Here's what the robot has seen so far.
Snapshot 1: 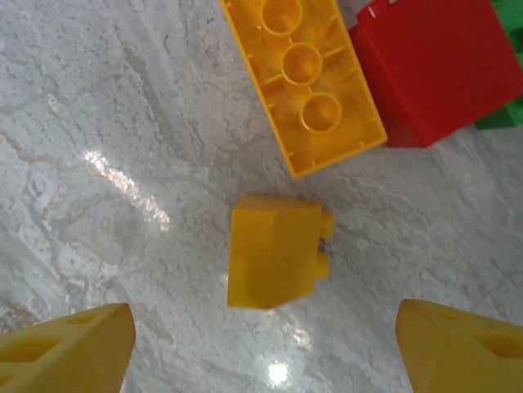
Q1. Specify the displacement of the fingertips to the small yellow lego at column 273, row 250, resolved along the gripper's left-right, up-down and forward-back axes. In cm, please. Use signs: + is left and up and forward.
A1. (-0.2, 1.6, 1.1)

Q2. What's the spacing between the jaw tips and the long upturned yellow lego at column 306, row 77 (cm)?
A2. 7.7

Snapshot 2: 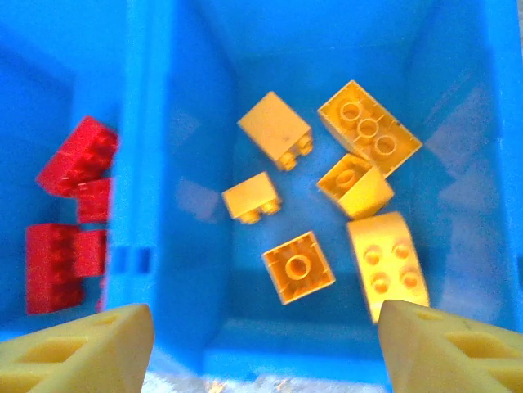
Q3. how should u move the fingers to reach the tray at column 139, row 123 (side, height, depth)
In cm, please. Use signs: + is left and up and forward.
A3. (5.5, 4.1, 7.1)

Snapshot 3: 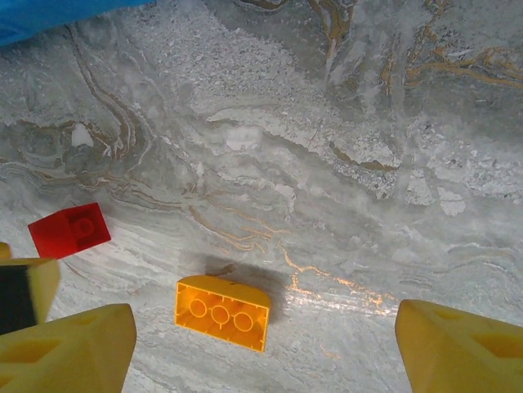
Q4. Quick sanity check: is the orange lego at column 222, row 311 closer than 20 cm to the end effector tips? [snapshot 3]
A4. Yes

